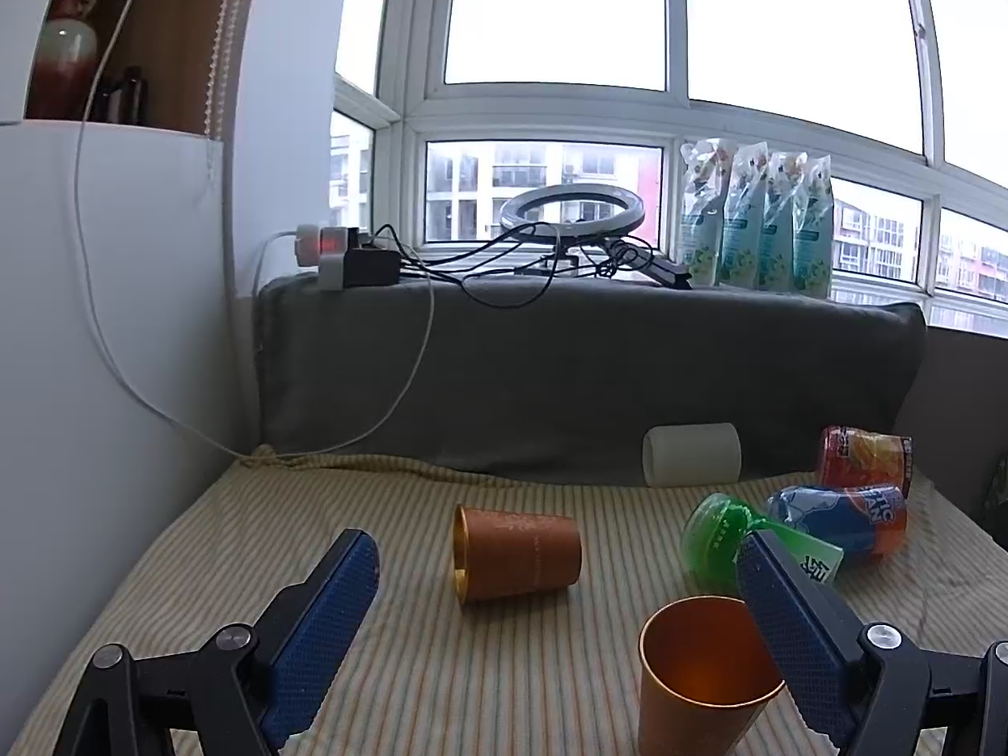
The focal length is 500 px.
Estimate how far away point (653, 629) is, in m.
0.216
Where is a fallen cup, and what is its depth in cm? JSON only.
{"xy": [514, 552], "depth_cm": 32.4}
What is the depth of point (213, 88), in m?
0.393
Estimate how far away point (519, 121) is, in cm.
113.7
